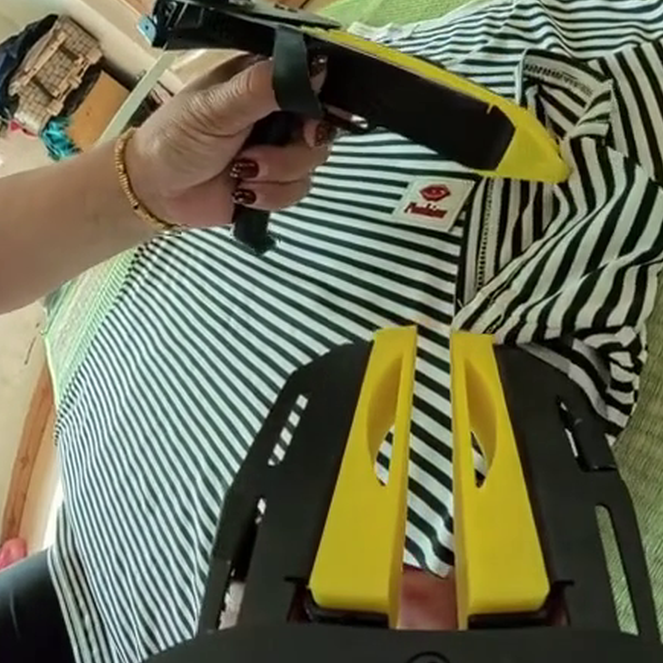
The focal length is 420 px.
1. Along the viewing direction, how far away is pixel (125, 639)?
31.0 centimeters
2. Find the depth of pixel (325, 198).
35.0 centimeters
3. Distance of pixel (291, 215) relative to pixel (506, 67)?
21.7 centimeters
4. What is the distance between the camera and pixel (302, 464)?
8.1 centimeters
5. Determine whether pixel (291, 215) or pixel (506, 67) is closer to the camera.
pixel (506, 67)
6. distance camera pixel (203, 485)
31.5 centimeters
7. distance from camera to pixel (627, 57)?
18.5 centimeters
